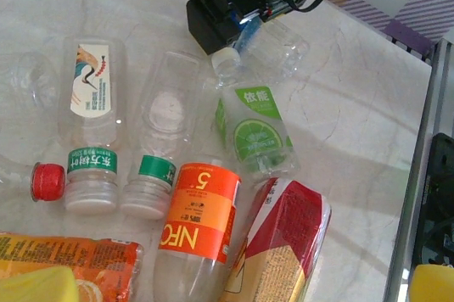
What's the approach distance from the fingertips to the orange-labelled bottle at x=198, y=233?
Approx. 0.141m
Distance between end-effector fingertips and the lime-labelled bottle at x=254, y=127?
Approx. 0.236m
Work out how far left or right the orange-labelled bottle at x=198, y=233 is from the claw.
0.033m to the left
